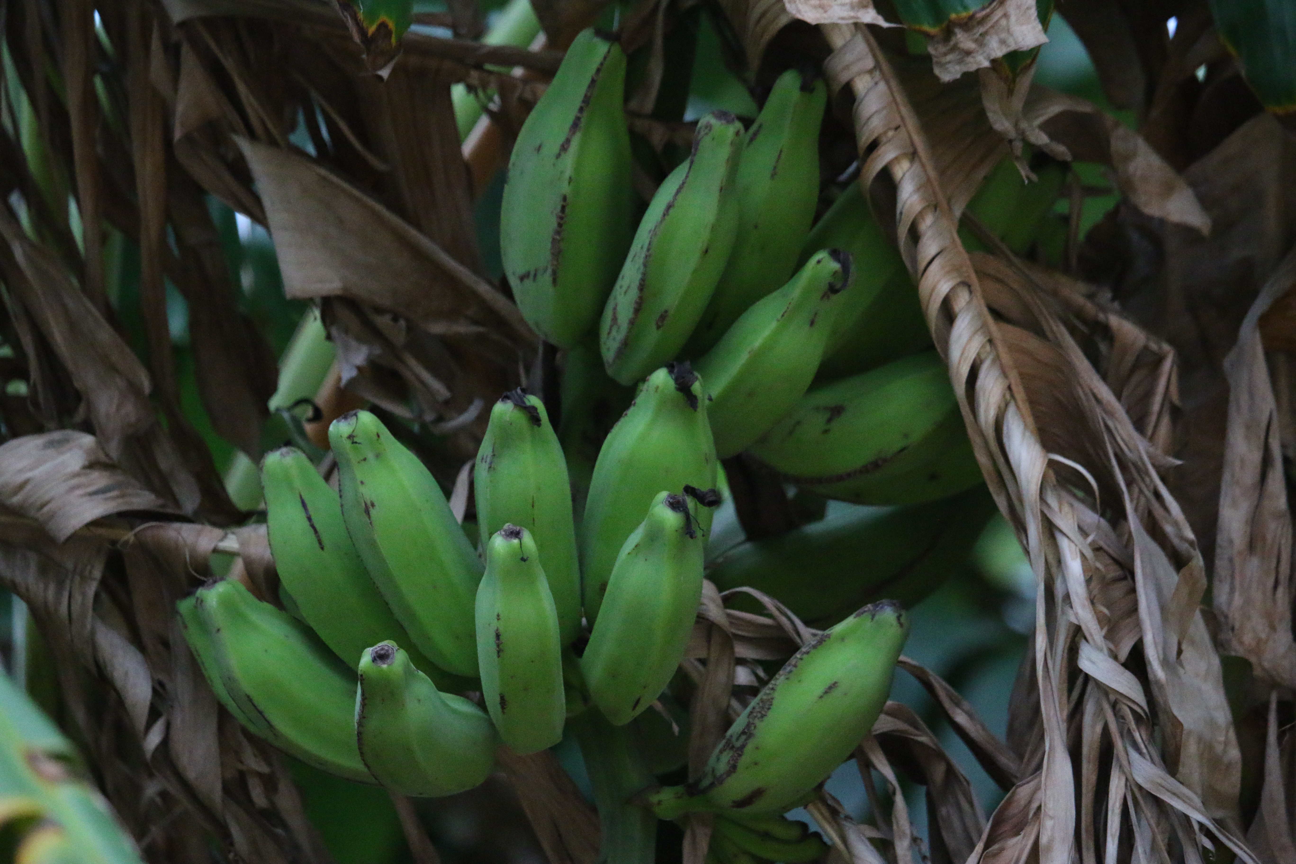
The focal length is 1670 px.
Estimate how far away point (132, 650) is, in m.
0.835
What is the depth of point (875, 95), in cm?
82.2
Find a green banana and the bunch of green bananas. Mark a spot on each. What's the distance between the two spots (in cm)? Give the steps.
Green banana: pixel (570, 193), depth ≈ 81.6 cm
Bunch of green bananas: pixel (502, 606), depth ≈ 67.0 cm
Gap in the image plane ≈ 18.8 cm
Depth gap = 81.6 - 67.0 = 14.6 cm
Total distance = sqrt(gap in the image plane^2 + depth gap^2) = sqrt(18.8^2 + 14.6^2) = 23.8 cm
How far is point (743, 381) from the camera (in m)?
0.782
